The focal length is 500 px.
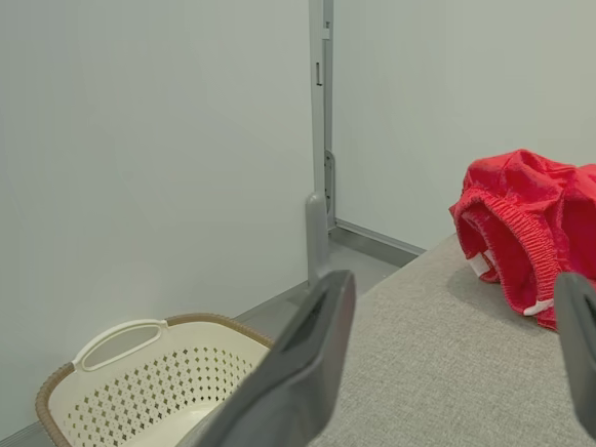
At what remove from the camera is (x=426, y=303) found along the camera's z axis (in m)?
0.389

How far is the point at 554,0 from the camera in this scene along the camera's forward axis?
2.439ft

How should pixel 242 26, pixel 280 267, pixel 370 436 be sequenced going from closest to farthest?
pixel 370 436, pixel 242 26, pixel 280 267

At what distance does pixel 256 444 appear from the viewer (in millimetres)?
70

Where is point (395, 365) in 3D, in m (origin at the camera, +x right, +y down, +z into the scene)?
(0.063, 0.094, 0.323)

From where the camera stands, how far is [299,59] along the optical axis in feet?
2.642

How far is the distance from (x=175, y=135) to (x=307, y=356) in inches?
25.88

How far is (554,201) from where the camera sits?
0.324m

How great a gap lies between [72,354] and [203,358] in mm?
161

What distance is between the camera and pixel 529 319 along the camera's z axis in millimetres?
345

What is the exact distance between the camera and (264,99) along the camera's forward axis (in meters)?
0.784

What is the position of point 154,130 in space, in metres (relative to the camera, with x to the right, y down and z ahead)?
(-0.166, -0.111, 0.686)

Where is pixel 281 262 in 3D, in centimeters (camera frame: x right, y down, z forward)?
(-2.5, 6.9, 90.8)

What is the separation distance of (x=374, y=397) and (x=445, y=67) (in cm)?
76.3

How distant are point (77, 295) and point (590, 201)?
0.594m

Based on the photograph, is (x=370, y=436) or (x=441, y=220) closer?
(x=370, y=436)

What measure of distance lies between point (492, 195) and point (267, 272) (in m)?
0.582

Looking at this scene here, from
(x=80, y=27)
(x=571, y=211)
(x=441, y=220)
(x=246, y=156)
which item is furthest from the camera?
(x=441, y=220)

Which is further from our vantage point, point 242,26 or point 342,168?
point 342,168

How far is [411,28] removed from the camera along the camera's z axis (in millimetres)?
942

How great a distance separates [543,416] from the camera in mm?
261

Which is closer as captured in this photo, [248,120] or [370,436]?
[370,436]

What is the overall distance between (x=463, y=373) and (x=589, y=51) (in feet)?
2.174
